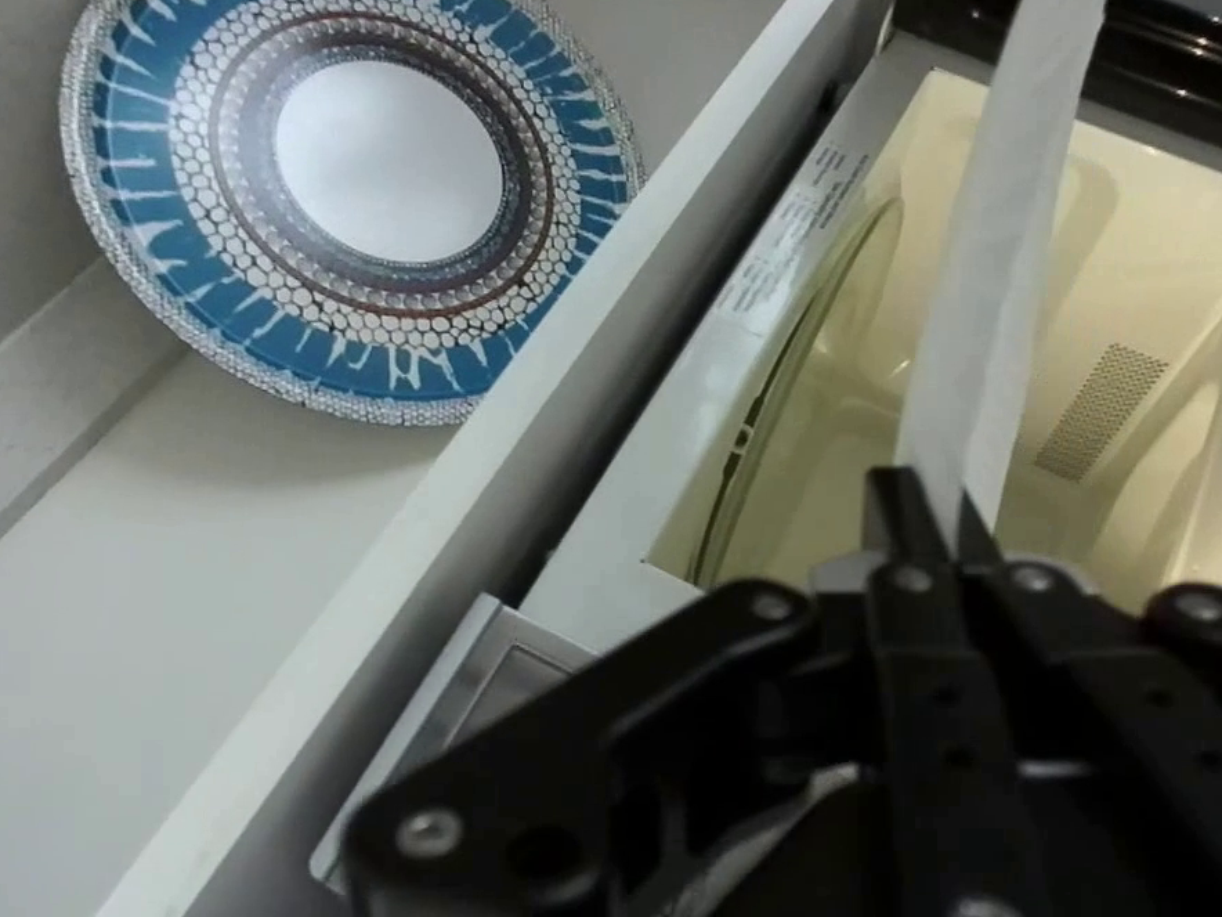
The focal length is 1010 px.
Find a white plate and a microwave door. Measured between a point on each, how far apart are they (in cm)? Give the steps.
White plate: pixel (1001, 239), depth ≈ 16.8 cm
Microwave door: pixel (1214, 103), depth ≈ 46.7 cm
Offset in the image plane ≈ 21.5 cm
Depth offset = 46.7 - 16.8 = 29.9 cm
Straight-line distance = √(offset in the image plane² + depth offset²) = √(21.5² + 29.9²) = 36.8 cm
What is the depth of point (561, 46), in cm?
87.6
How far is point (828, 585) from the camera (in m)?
0.138
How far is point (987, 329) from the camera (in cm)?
16.4
